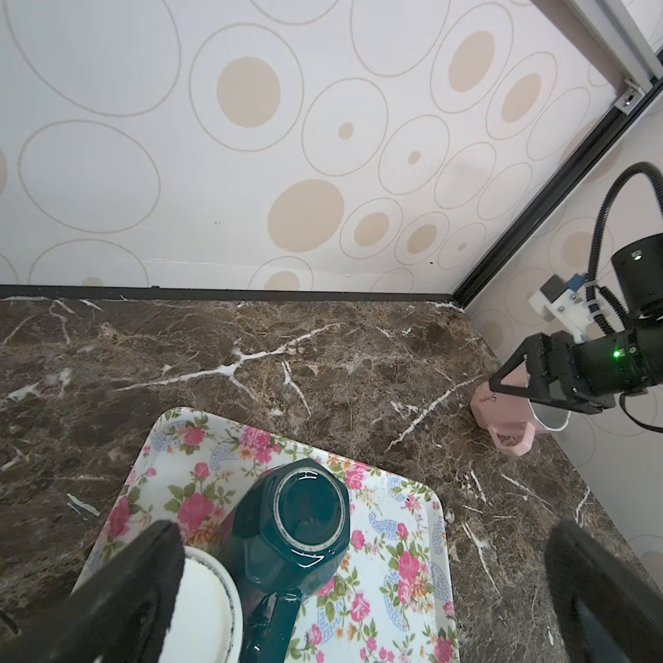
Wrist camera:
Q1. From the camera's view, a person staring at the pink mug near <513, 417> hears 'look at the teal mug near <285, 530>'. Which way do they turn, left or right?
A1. Left

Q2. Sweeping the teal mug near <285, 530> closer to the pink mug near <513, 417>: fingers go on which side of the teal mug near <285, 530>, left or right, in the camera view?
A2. Left

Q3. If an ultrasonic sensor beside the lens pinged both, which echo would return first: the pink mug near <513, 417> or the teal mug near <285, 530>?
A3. The teal mug

